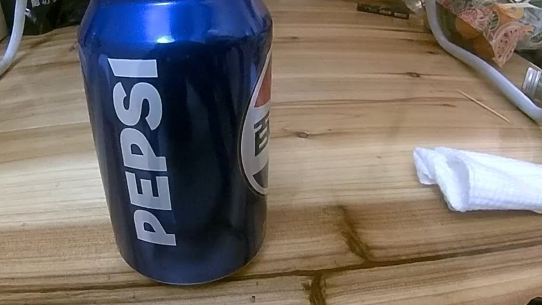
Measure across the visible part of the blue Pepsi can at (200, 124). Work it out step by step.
Physical span ≈ 6.0 cm
Edge pixels: (91, 124), (269, 124)
Span in the image = 269 - 91 = 178 px
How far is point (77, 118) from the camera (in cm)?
29.5
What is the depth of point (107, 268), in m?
0.18
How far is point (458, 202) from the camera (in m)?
0.20
